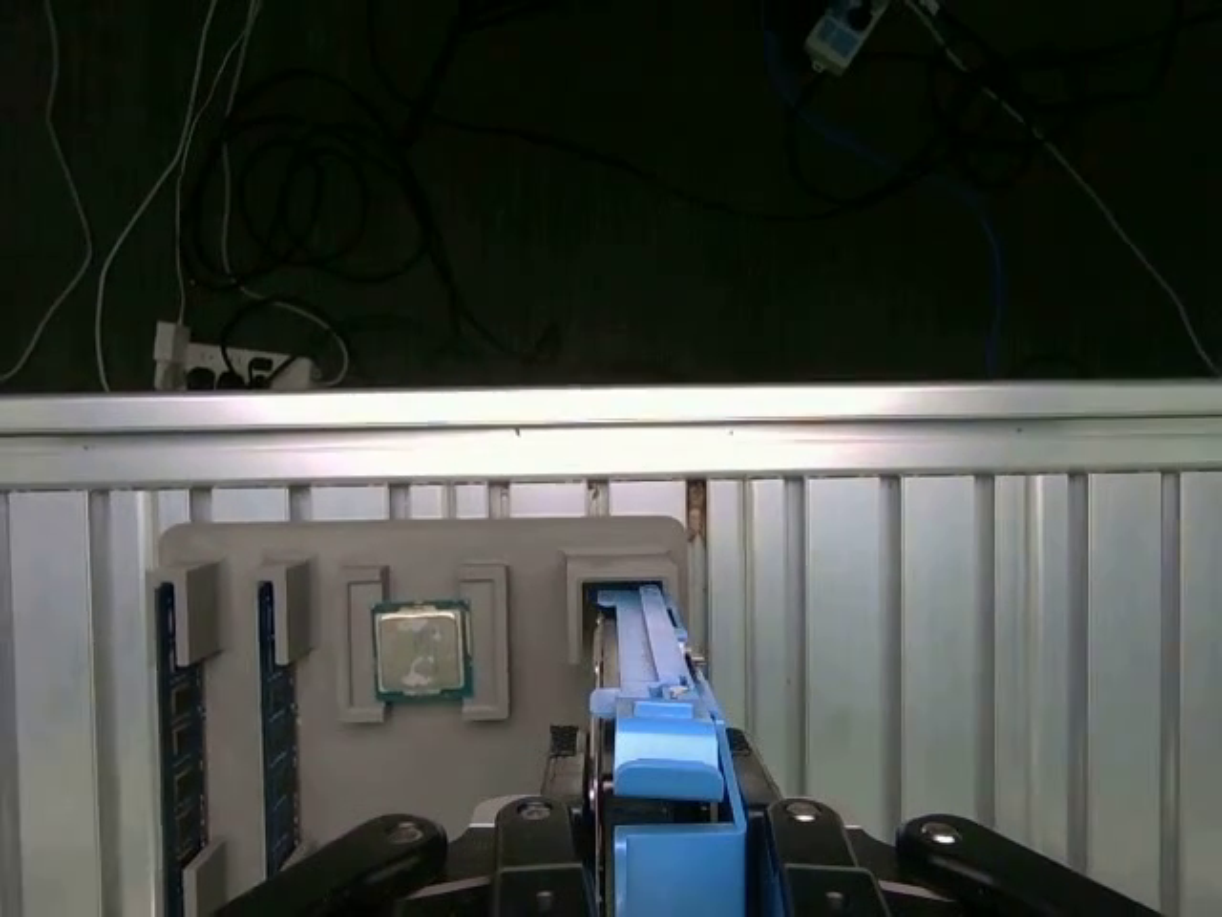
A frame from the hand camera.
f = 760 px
> If the disk were pushed straight toward the square processor chip seen at [422, 652], which way would it move from the camera's view, left or right?
left
> Suppose the camera faces due south. Is the square processor chip seen at [422, 652] on the west or east side of the disk?
east
> If I pad the canvas so the power strip ends up centred, which side needs the extra padding, right or left?
left
> Would the disk lead if the power strip and the disk got reeled in toward the camera together?
yes
> Raising the minimum range of a depth filter until one of the power strip or the disk is dropped, which goes first?
the disk
